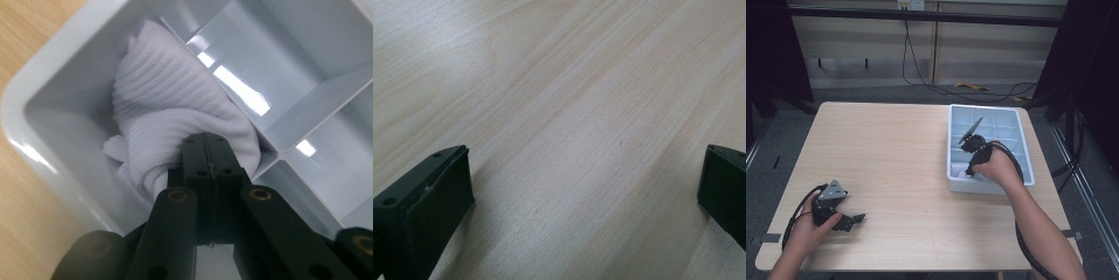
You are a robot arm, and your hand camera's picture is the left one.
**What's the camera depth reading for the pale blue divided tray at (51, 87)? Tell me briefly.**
Close to 8.3 cm.

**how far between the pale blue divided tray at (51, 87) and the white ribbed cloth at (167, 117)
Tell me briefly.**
The distance is about 4.0 cm.

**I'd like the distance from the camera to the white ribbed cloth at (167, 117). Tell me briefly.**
The white ribbed cloth at (167, 117) sits about 9.2 cm away.

